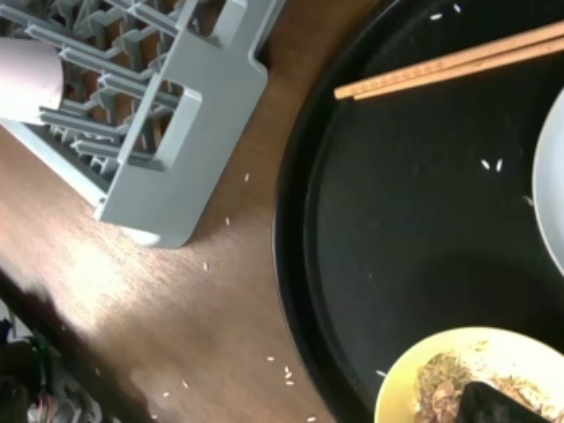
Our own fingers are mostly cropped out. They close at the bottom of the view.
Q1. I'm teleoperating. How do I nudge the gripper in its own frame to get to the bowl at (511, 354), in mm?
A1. right: 147 mm, then down: 116 mm, then forward: 156 mm

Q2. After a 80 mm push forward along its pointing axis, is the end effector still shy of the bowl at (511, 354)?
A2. yes

